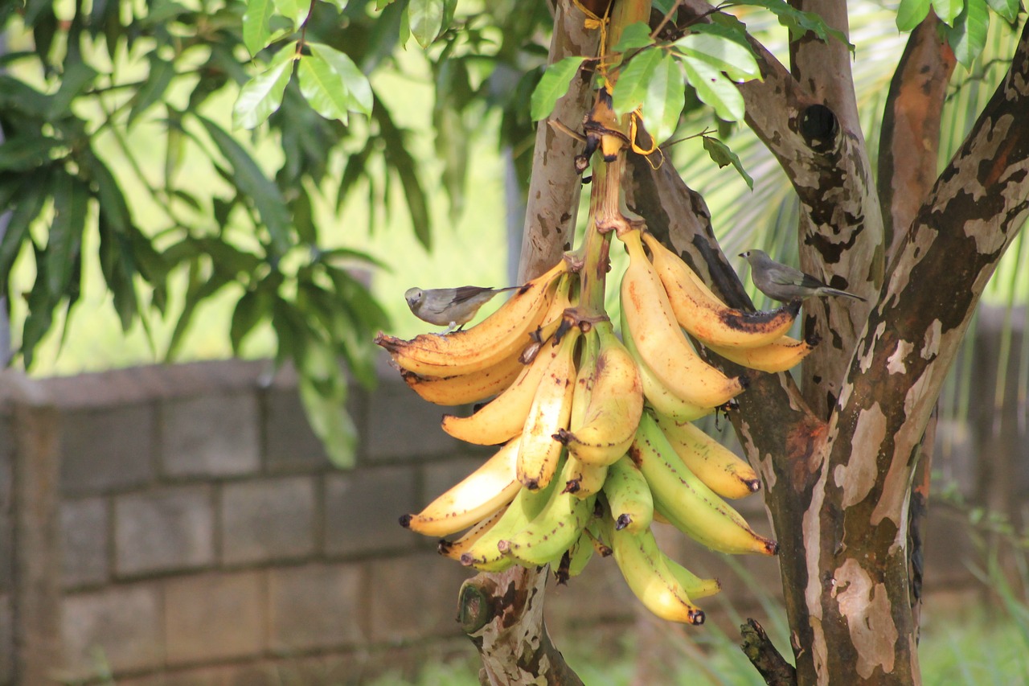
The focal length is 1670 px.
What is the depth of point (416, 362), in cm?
182.7
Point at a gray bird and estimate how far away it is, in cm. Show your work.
Position in the image: (786, 281)
Endpoints: (739, 256), (862, 301)
Apparent size = √((862 - 739)² + (301 - 256)²) = 131 px
Actual size ≈ 15.1 cm
Depth = focal length × actual size / apparent size = 1670 × 15.1 / 131 = 192.5 cm
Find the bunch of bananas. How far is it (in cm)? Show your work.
Position in the image: (598, 412)
Endpoints: (561, 581), (606, 95)
Apparent size = √((606 - 561)² + (581 - 95)²) = 488 px
Actual size ≈ 52.9 cm
Depth = focal length × actual size / apparent size = 1670 × 52.9 / 488 = 181.0 cm
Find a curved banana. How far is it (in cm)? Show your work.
Position in the image: (480, 336)
Endpoints: (401, 367), (566, 270)
Apparent size = √((566 - 401)² + (367 - 270)²) = 191 px
Actual size ≈ 21.1 cm
Depth = focal length × actual size / apparent size = 1670 × 21.1 / 191 = 184.5 cm
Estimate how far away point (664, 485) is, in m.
1.814
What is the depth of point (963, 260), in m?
1.918
